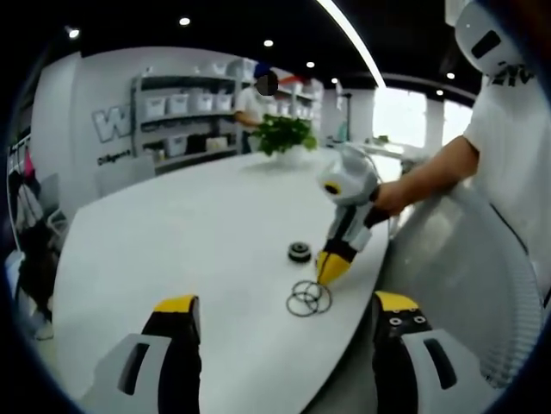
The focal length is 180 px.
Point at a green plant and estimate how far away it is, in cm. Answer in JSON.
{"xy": [280, 133], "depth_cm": 86.7}
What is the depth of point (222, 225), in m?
0.430
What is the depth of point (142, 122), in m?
1.405
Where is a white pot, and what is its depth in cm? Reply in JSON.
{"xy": [294, 157], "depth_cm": 95.5}
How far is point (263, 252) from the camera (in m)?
0.341
